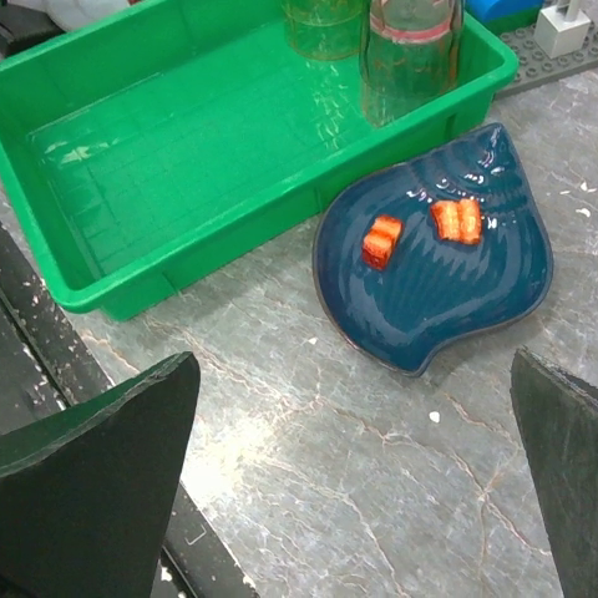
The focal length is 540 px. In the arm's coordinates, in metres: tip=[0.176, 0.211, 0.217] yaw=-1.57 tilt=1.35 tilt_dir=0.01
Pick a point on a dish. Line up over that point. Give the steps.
Dish: pixel (454, 289)
Where the gripper would land: (366, 478)
Offset right in the image ≈ 0.064 m
Offset up in the image ≈ 0.127 m
Image right, in the arm's axes = (cos(yaw), sin(yaw)) = (cos(-1.57), sin(-1.57)) = (0.001, -1.000)
Image up, in the arm's axes = (-sin(yaw), cos(yaw)) = (1.000, 0.001)
Move = offset right × image right + offset up × image up = 0.064 × (0.001, -1.000) + 0.127 × (1.000, 0.001) = (0.127, -0.064) m
Goal = tip + move = (0.176, 0.211) + (0.127, -0.064) = (0.303, 0.147) m
Length of the move = √(0.127² + (-0.064)²) = 0.142 m
Lined up before moving (within 0.02 m)? 0.142 ≥ 0.02, so no
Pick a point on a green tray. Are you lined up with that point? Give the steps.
Green tray: pixel (178, 137)
Where the gripper would land: (366, 478)
Offset right in the image ≈ -0.160 m
Offset up in the image ≈ 0.283 m
Image right, in the arm's axes = (cos(yaw), sin(yaw)) = (cos(-1.57), sin(-1.57)) = (0.001, -1.000)
Image up, in the arm's axes = (-sin(yaw), cos(yaw)) = (1.000, 0.001)
Move = offset right × image right + offset up × image up = -0.160 × (0.001, -1.000) + 0.283 × (1.000, 0.001) = (0.283, 0.160) m
Goal = tip + move = (0.176, 0.211) + (0.283, 0.160) = (0.459, 0.371) m
Length of the move = √(0.283² + 0.160²) = 0.325 m
Lined up (within 0.02 m)? 0.325 ≥ 0.02, so no
